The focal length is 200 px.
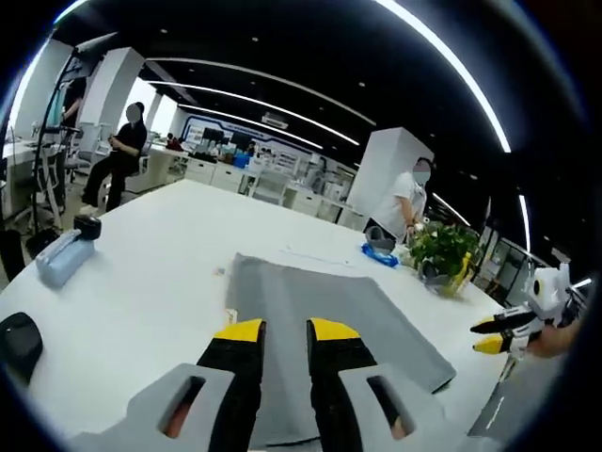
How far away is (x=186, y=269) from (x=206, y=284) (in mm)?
48

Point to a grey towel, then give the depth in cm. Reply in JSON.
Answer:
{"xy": [324, 306], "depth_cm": 34.5}

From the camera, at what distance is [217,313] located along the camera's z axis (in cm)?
23.9

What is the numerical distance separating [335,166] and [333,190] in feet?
7.41

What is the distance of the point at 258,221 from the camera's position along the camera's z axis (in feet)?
2.32

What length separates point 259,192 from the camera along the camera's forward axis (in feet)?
8.94

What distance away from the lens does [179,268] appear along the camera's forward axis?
288 millimetres

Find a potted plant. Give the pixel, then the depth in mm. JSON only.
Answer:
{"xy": [442, 247], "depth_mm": 689}

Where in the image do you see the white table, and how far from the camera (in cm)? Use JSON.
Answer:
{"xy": [160, 282], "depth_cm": 23.7}

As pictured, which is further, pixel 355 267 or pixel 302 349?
pixel 355 267

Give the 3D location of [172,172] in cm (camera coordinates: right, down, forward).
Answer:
(-228.9, -107.2, 317.2)

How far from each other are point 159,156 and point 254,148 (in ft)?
11.03

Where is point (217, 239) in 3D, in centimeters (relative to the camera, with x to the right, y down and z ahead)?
(-18.0, 2.4, 45.0)

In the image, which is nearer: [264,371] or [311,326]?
[311,326]

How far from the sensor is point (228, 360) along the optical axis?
67 mm

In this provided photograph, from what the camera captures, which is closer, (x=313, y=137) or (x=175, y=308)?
(x=175, y=308)

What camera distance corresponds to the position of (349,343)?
0.08m

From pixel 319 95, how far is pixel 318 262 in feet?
13.37

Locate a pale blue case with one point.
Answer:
(64, 259)

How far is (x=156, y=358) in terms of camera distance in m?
0.13

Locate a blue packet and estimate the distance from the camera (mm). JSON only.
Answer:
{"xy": [379, 254], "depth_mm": 780}

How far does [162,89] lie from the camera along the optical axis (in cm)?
402.5
